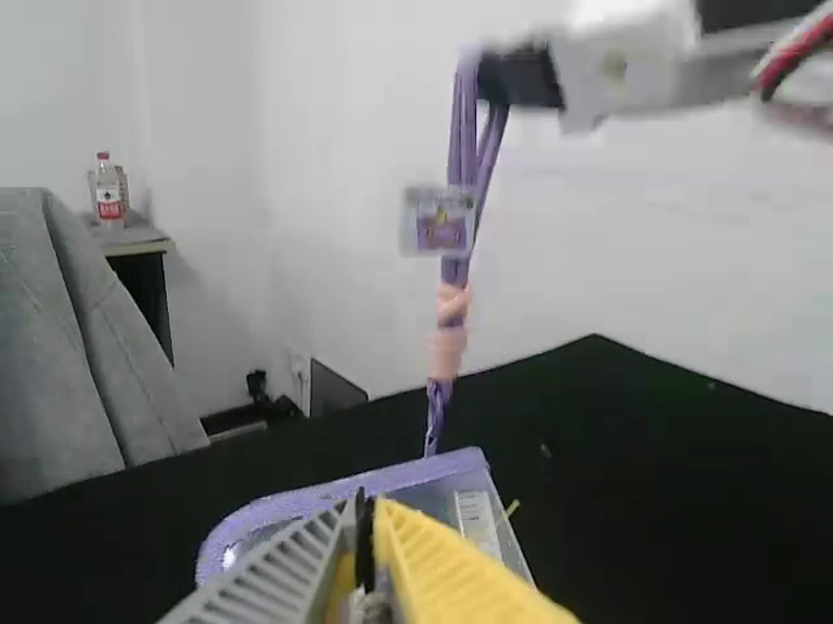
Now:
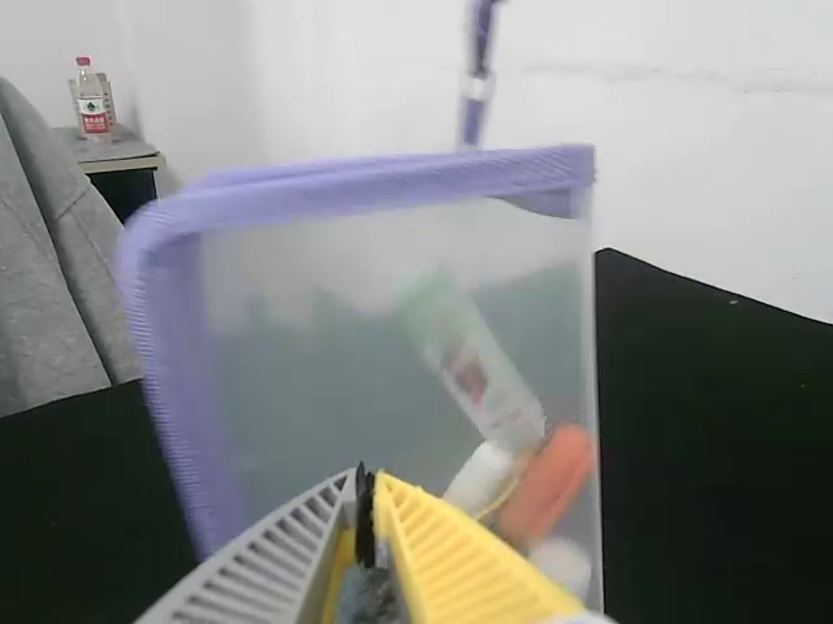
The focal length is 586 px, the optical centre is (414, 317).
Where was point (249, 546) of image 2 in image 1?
on the gripper
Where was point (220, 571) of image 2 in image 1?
on the gripper
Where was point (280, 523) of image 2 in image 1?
on the gripper
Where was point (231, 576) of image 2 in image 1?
on the gripper
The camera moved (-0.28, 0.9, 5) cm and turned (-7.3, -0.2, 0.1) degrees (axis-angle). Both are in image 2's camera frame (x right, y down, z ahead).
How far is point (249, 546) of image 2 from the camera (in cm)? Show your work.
In image 1: it moves with the camera, so can't triangulate
Depth ≈ 9.3 cm
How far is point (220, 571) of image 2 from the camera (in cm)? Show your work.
In image 1: it moves with the camera, so can't triangulate
Depth ≈ 8.6 cm
